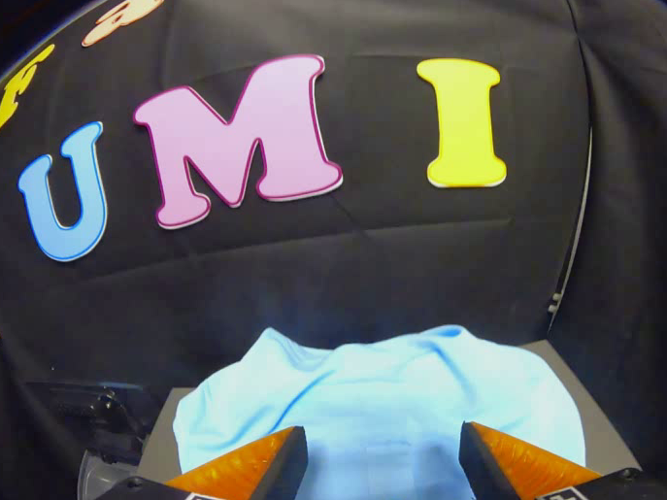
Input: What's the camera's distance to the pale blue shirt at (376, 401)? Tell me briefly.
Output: The depth is 17.8cm.
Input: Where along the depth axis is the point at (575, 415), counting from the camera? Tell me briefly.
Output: Its depth is about 13.6cm.
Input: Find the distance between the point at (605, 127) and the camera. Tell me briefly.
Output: Approximately 44.1cm.
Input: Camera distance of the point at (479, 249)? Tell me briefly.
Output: The depth is 60.2cm.
